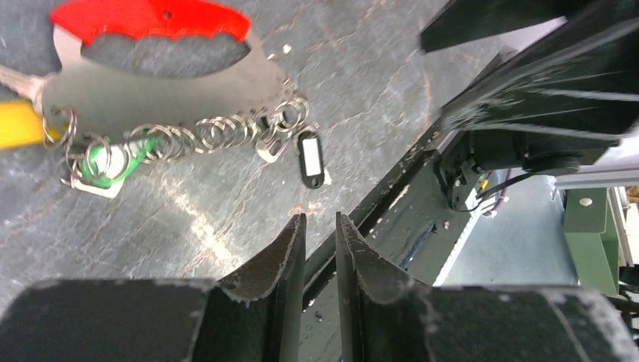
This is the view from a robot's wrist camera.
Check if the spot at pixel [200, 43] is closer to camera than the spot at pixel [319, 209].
yes
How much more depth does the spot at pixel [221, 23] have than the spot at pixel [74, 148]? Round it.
about 0.06 m
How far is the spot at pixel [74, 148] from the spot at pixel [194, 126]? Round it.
about 0.07 m
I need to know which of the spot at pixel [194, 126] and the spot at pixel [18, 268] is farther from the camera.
the spot at pixel [194, 126]
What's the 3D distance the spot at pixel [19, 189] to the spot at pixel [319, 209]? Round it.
about 0.19 m
